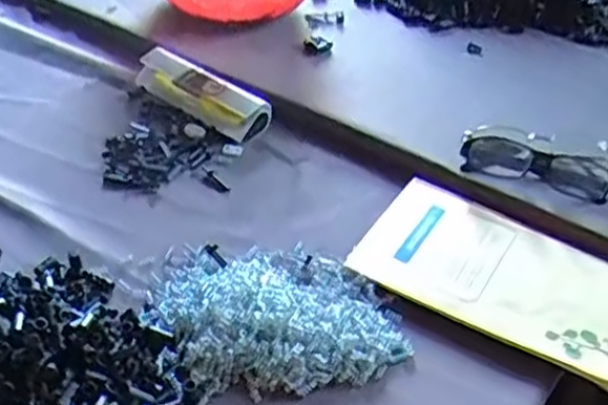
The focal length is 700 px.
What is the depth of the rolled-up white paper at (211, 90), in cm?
70.7
